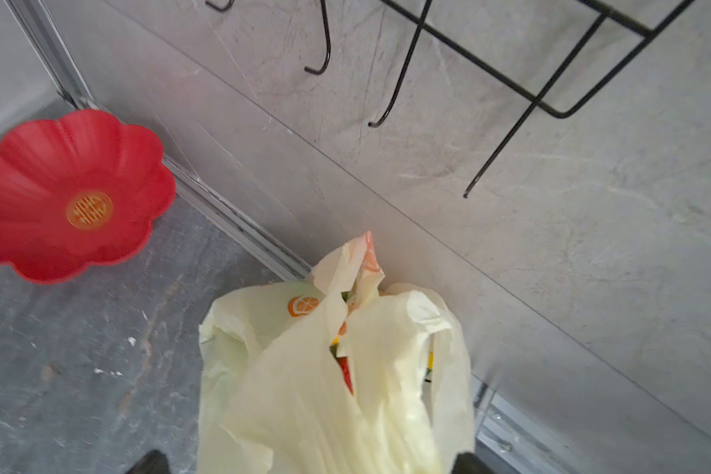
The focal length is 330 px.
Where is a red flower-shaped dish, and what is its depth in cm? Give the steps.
Pixel: (73, 188)
Opposite edges: (39, 120), (87, 266)
Apparent size = sqrt((87 - 39)**2 + (266 - 120)**2) = 154 px
Actual size ~ 21.2 cm
Depth = focal length * actual size / apparent size = 330 * 21.2 / 154 = 45.4 cm
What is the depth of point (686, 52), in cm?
14.4
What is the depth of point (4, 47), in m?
0.489
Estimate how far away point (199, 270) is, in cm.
46.8
